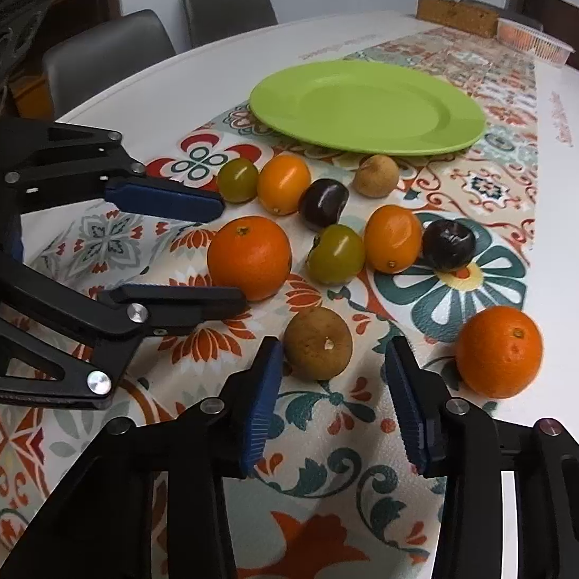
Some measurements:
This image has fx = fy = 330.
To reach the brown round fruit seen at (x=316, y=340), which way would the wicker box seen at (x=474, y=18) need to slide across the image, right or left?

left

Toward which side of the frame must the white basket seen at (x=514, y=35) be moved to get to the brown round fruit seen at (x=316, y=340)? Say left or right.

left

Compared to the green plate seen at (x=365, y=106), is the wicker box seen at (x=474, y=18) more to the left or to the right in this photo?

right

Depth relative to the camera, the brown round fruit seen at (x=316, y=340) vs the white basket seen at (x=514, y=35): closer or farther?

closer

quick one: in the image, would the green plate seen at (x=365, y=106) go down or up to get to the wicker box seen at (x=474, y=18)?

up

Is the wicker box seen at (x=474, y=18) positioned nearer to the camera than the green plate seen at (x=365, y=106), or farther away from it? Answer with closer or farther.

farther

